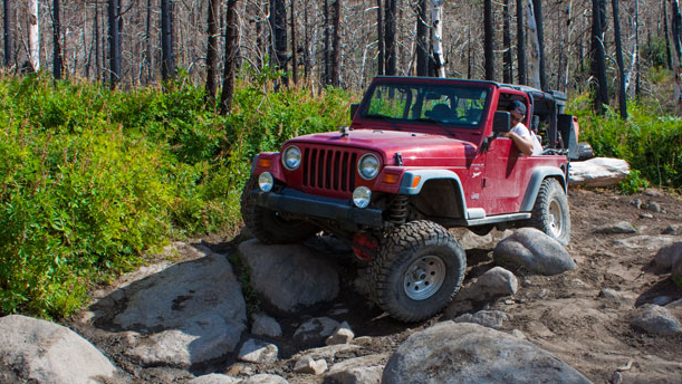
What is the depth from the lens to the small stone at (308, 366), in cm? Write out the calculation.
Opposite edges: (293, 365), (327, 368)
Real size across the line of sight ≈ 27.8 cm
Size in the image = √((327 − 293)² + (368 − 365)²) = 34 px
Focal length ≈ 710 px
Depth = focal length × real size ÷ size in the image = 710 × 27.8 ÷ 34 = 580.5 cm
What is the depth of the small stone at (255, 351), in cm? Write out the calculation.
Opposite edges: (240, 348), (277, 357)
Real size across the line of sight ≈ 33.2 cm
Size in the image = √((277 − 240)² + (357 − 348)²) = 38 px
Depth = focal length × real size ÷ size in the image = 710 × 33.2 ÷ 38 = 620.3 cm
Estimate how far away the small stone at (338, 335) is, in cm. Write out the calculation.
Opposite edges: (327, 338), (354, 338)
Real size across the line of sight ≈ 23.7 cm
Size in the image = 354 − 327 = 27 px
Depth = focal length × real size ÷ size in the image = 710 × 23.7 ÷ 27 = 623.2 cm
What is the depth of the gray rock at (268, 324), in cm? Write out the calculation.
Opposite edges: (251, 327), (281, 328)
Real size across the line of sight ≈ 28.3 cm
Size in the image = √((281 − 251)² + (328 − 327)²) = 30 px
Depth = focal length × real size ÷ size in the image = 710 × 28.3 ÷ 30 = 669.8 cm
